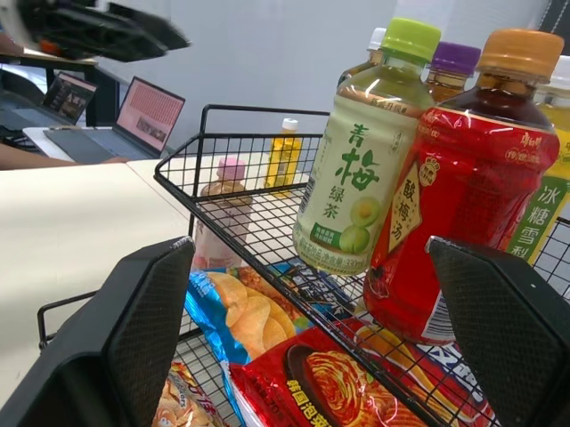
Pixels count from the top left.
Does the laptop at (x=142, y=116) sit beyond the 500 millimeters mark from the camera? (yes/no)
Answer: yes
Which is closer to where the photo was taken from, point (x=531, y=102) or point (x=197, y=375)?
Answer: point (x=531, y=102)
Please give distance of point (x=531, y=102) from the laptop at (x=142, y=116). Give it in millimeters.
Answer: ~1218 millimeters
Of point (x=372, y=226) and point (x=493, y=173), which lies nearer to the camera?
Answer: point (x=493, y=173)
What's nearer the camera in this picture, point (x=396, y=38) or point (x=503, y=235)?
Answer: point (x=503, y=235)
